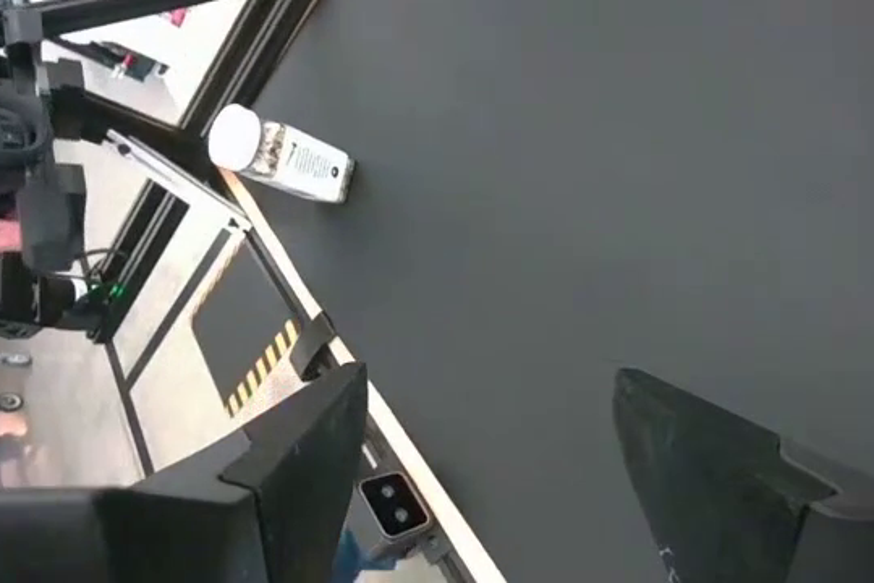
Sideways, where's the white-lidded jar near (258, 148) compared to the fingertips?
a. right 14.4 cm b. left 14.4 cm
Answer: b
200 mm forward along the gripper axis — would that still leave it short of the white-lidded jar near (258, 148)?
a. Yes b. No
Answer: a
